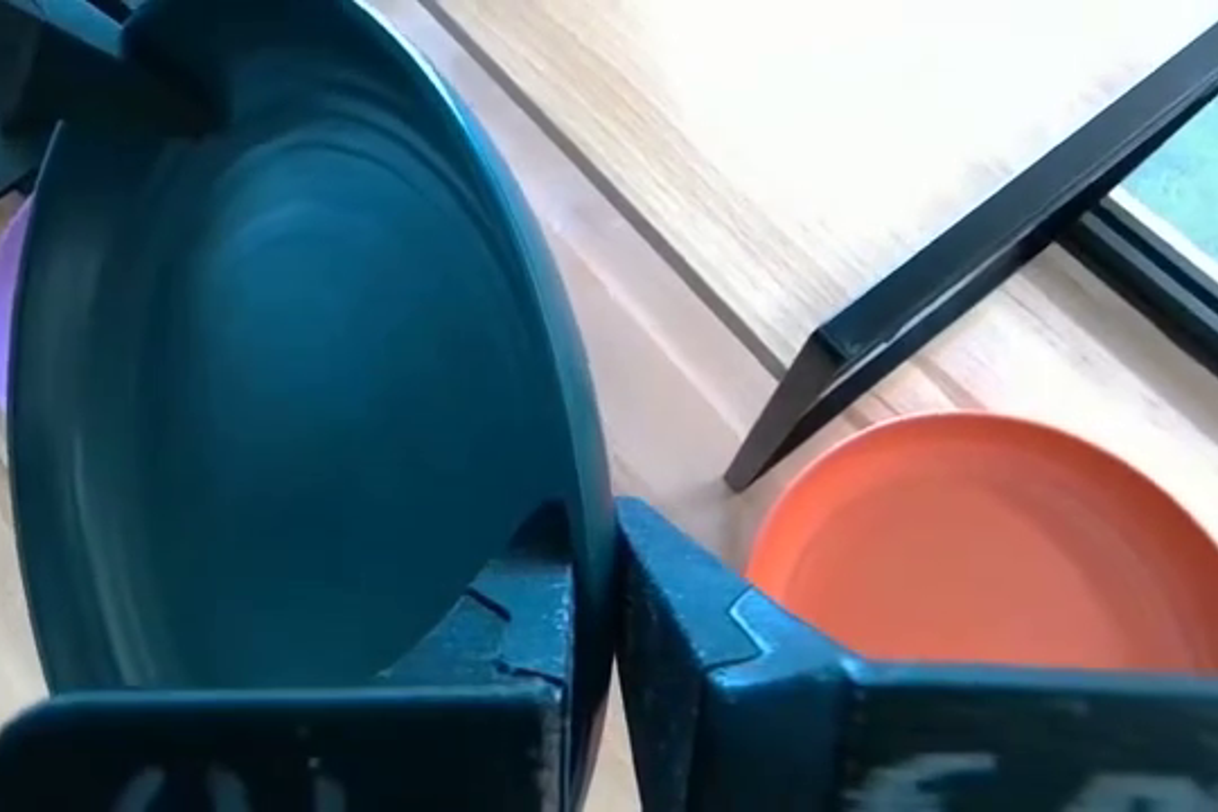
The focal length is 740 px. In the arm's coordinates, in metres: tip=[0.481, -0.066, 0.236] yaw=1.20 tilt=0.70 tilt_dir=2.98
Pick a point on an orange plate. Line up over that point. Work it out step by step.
Orange plate: at (968, 542)
Spot straight below the gripper: (589, 531)
Error right in the image ≈ 0.149 m
Error up in the image ≈ 0.029 m
Image right, in the arm's axes = (cos(yaw), sin(yaw)) = (cos(1.20), sin(1.20)) = (0.362, 0.932)
Image up, in the arm's axes = (-sin(yaw), cos(yaw)) = (-0.932, 0.362)
Move = error right * image right + error up * image up = 0.149 * (0.362, 0.932) + 0.029 * (-0.932, 0.362) = (0.027, 0.149) m
Goal = tip + move = (0.481, -0.066) + (0.027, 0.149) = (0.508, 0.083) m
Length of the move = sqrt(0.027^2 + 0.149^2) = 0.151 m
Lined up already (within 0.02 m)? 0.151 >= 0.02, so no
